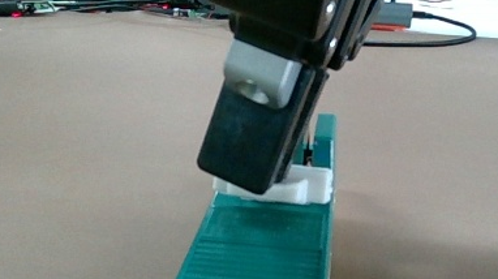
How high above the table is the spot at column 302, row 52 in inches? Around 3.6 inches.
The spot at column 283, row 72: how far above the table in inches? Around 3.4 inches.
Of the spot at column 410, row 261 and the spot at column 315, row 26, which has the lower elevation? The spot at column 410, row 261.
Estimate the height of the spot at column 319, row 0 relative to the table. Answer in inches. Around 4.2 inches.
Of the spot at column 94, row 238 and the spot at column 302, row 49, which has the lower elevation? The spot at column 94, row 238.
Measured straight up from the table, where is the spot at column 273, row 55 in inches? Around 3.5 inches.
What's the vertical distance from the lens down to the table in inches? Around 4.9 inches.
